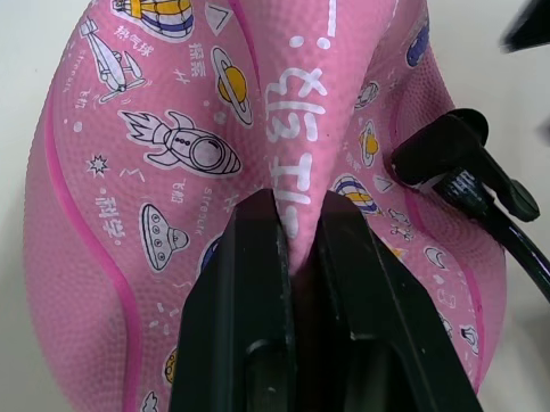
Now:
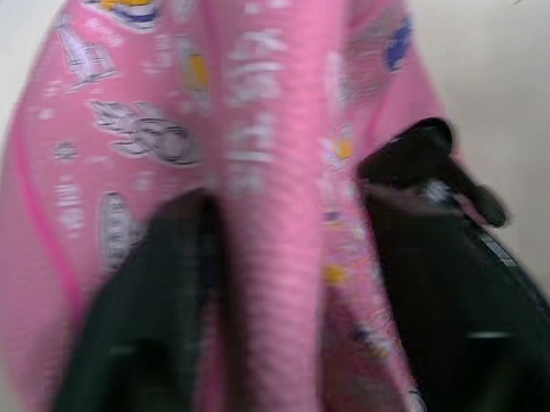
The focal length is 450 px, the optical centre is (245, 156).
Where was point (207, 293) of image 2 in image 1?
on the gripper
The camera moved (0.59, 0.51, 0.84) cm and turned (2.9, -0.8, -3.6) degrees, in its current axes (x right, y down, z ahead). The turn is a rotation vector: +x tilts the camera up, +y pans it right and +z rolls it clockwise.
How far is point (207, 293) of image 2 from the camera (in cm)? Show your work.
Match in image 1: it moves with the camera, so can't triangulate
Depth by eye ≈ 6.3 cm
